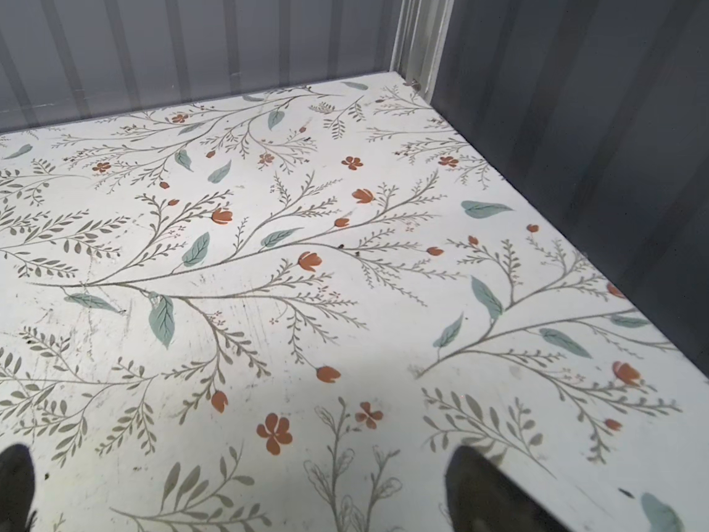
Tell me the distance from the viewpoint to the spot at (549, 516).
8.7 centimeters
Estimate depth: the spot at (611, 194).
33.8 centimeters
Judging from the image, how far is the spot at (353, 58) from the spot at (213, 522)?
44.3 centimeters
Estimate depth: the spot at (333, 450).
20.1 centimeters
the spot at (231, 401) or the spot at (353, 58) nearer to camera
The spot at (231, 401)
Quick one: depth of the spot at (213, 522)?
17.3 centimeters
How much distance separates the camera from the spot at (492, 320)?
26.2 centimeters
